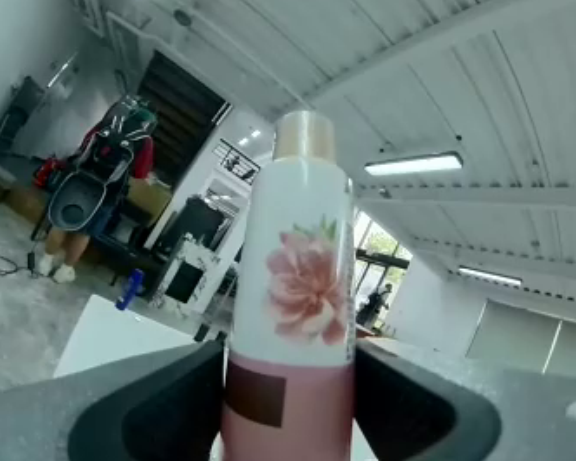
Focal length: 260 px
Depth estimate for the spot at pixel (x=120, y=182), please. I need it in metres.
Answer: 2.09
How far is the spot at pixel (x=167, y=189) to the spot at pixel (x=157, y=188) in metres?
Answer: 0.46
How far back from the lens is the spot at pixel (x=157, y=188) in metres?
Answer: 3.01
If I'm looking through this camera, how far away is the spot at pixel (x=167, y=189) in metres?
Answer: 3.47
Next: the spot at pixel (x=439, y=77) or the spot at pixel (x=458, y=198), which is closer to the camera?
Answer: spot at pixel (x=439, y=77)
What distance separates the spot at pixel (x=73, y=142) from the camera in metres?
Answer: 4.10
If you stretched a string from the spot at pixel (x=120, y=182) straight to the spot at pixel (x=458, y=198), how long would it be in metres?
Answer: 3.70
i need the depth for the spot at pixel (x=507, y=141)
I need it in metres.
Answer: 1.89
